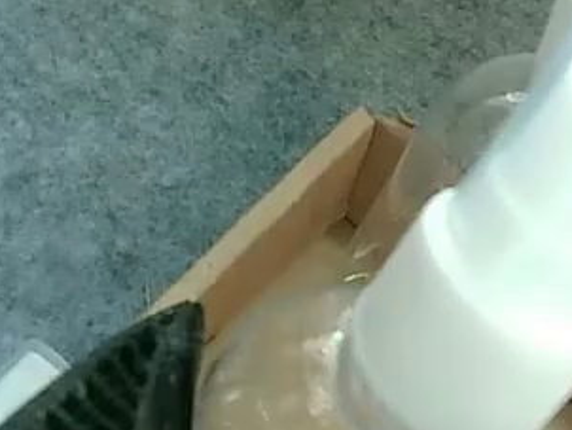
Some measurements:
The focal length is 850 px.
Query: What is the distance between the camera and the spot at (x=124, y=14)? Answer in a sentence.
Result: Its depth is about 243 millimetres.
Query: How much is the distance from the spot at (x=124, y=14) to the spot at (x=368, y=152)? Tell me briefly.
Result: About 91 millimetres, straight-line.
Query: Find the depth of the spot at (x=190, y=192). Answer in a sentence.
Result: It's about 220 millimetres away.
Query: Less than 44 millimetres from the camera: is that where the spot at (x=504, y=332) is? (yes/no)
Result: No.
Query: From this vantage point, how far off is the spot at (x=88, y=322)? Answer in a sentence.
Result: I'd say 198 millimetres.
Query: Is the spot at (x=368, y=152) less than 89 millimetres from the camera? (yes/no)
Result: No.
